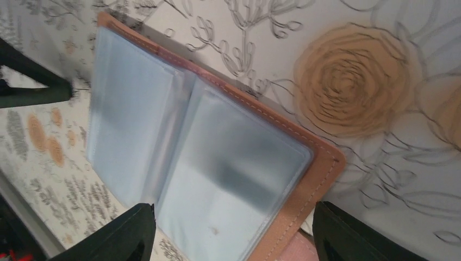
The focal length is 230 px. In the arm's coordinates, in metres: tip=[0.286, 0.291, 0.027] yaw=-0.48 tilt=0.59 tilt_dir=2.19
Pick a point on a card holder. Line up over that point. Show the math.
Card holder: at (194, 151)
Going straight down, the gripper lands at: (247, 205)
Gap right in the picture ≈ -0.029 m
Gap up in the picture ≈ 0.021 m
Picture right, in the arm's axes = (cos(yaw), sin(yaw)) = (cos(-0.48), sin(-0.48)) = (0.887, -0.462)
Picture up, in the arm's axes = (-sin(yaw), cos(yaw)) = (0.462, 0.887)
Move = gap right × picture right + gap up × picture up = -0.029 × (0.887, -0.462) + 0.021 × (0.462, 0.887) = (-0.016, 0.032) m
Goal = tip + move = (0.286, 0.291) + (-0.016, 0.032) = (0.270, 0.323) m
Length of the move = √((-0.016)² + 0.032²) = 0.036 m
Lined up to begin with (within 0.02 m)? 0.036 ≥ 0.02, so no
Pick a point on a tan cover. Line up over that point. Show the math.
Tan cover: at (324, 171)
Going straight down, the gripper lands at: (247, 205)
Gap right in the picture ≈ 0.030 m
Gap up in the picture ≈ 0.020 m
Picture right, in the arm's axes = (cos(yaw), sin(yaw)) = (cos(-0.48), sin(-0.48)) = (0.887, -0.462)
Picture up, in the arm's axes = (-sin(yaw), cos(yaw)) = (0.462, 0.887)
Move = gap right × picture right + gap up × picture up = 0.030 × (0.887, -0.462) + 0.020 × (0.462, 0.887) = (0.036, 0.004) m
Goal = tip + move = (0.286, 0.291) + (0.036, 0.004) = (0.322, 0.295) m
Length of the move = √(0.036² + 0.004²) = 0.036 m
Lined up to begin with (within 0.02 m)? 0.036 ≥ 0.02, so no
